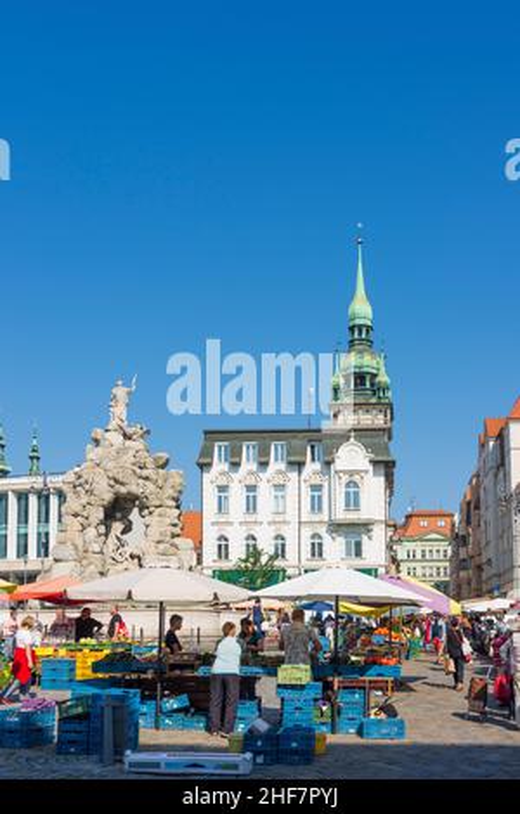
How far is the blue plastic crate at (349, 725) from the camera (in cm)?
1578.9
